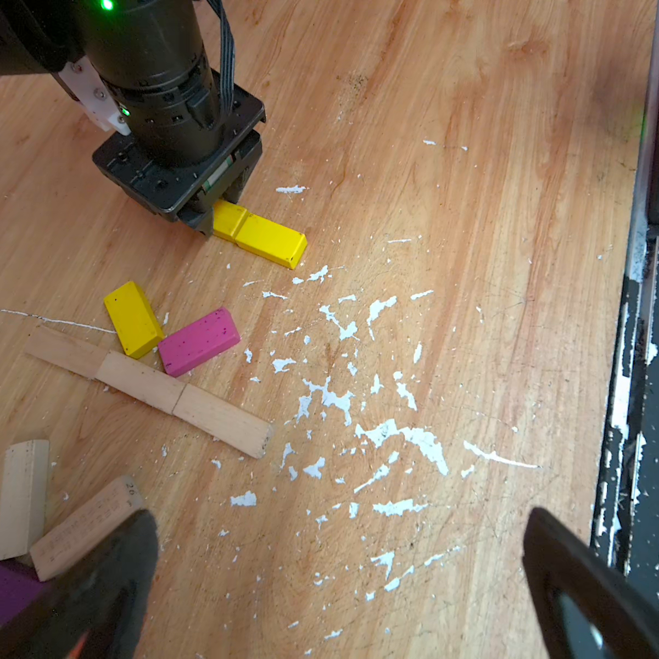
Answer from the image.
<question>How wide is the yellow block at x=140, y=333 where the fingers would close on it? Roughly is fine.</question>
<answer>3 cm</answer>
<question>If I drew a straight line from the magenta block at x=206, y=337 to the yellow block at x=140, y=333, how long would it be? Roughly is fine.</question>
<answer>6 cm</answer>
<question>How far away does the magenta block at x=206, y=337 sit from the point where this was shot? Roughly is fine.</question>
<answer>30 cm</answer>
